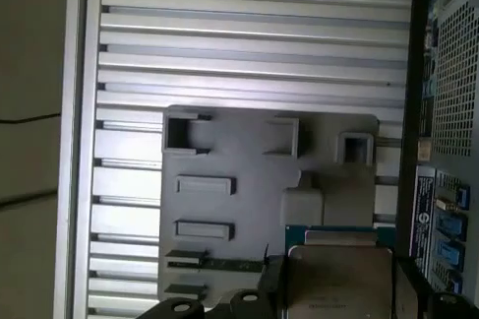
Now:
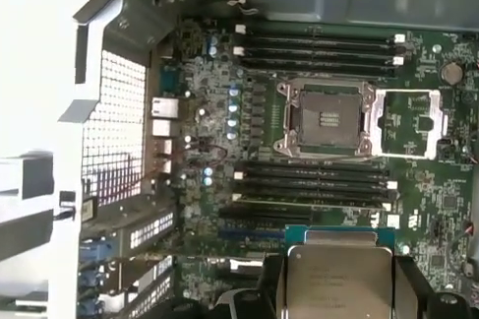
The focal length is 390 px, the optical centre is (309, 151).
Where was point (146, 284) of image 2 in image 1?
hidden
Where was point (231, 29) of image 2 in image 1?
out of view
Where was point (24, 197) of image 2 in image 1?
[296, 155]
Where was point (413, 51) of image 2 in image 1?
out of view
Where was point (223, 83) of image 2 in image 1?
out of view
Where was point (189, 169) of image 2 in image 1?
hidden
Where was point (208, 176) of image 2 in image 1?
hidden
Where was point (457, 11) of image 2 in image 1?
out of view
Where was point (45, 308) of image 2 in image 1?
hidden
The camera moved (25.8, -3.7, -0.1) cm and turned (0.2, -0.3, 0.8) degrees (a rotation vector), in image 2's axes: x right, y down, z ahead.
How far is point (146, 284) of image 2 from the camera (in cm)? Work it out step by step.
Match in image 1: hidden, so can't triangulate
Depth by eye ≈ 31.7 cm
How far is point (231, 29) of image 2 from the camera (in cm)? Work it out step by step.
Match in image 1: out of view, so can't triangulate
Depth by eye ≈ 36.8 cm
